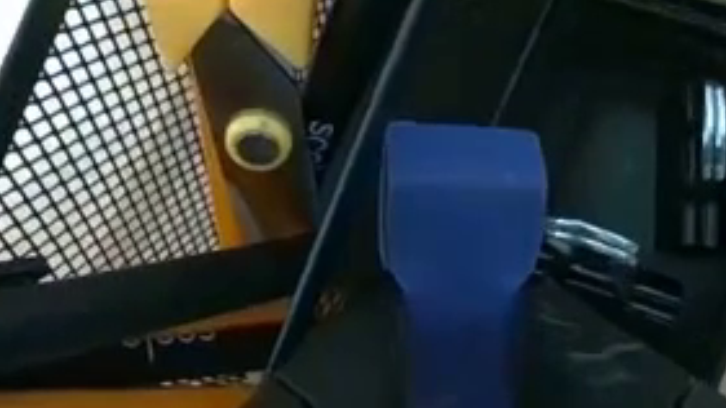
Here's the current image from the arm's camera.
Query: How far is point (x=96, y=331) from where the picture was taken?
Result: The camera's distance to point (x=96, y=331) comes out to 107 mm.
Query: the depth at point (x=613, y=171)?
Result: The camera is separated from point (x=613, y=171) by 180 mm.
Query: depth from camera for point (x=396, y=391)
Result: From where the picture was taken, point (x=396, y=391) is about 75 mm away.
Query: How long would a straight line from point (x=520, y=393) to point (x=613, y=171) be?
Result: The real-world distance between point (x=520, y=393) and point (x=613, y=171) is approximately 99 mm.
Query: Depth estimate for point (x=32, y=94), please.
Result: From where the picture was taken, point (x=32, y=94) is about 133 mm away.
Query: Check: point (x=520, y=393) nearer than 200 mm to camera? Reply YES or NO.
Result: YES
